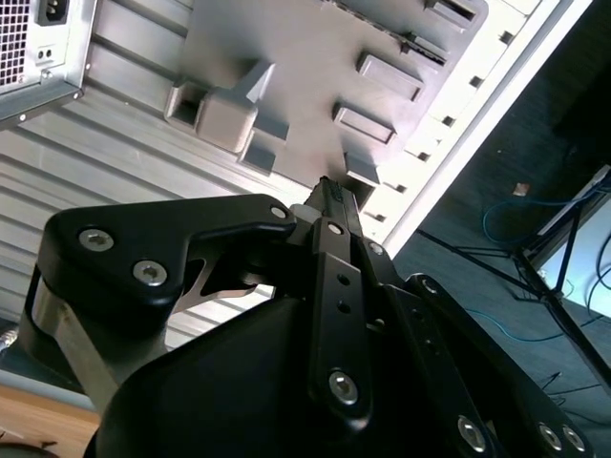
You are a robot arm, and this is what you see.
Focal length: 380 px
depth of the fixture at [315, 75]: 13 in
greater camera distance (the point at [127, 273], the point at [114, 137]): the point at [114, 137]
the point at [544, 73] depth (from camera): 43 in
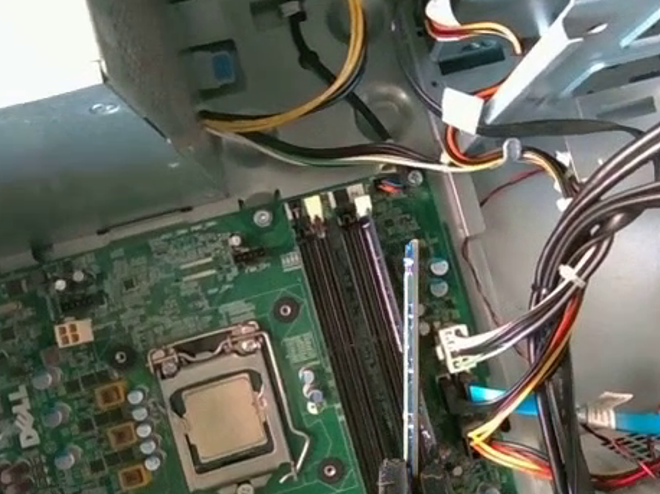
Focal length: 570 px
depth of the CPU socket at [226, 422]: 10 in
greater camera distance (the point at [614, 219], the point at [531, 484]): the point at [531, 484]
the point at [195, 26] depth (from camera): 11 in
